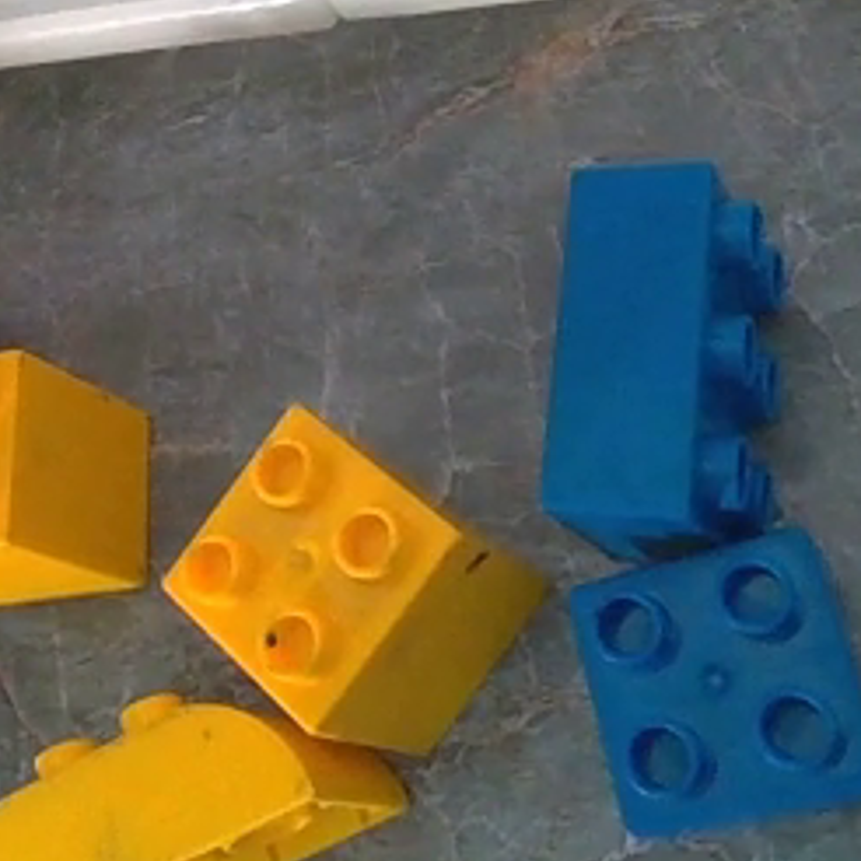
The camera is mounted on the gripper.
[request] How wide is the blue brick at [719, 656], so I know how far to open the claw? (in mm)
[reply] 32 mm.
[request] How far off is the yellow brick at [1, 474] from whoever took this picture? (in mm)
[reply] 211 mm.
[request] Give me the range from the camera to the blue brick at [719, 656]. (in mm)
[reply] 168 mm.
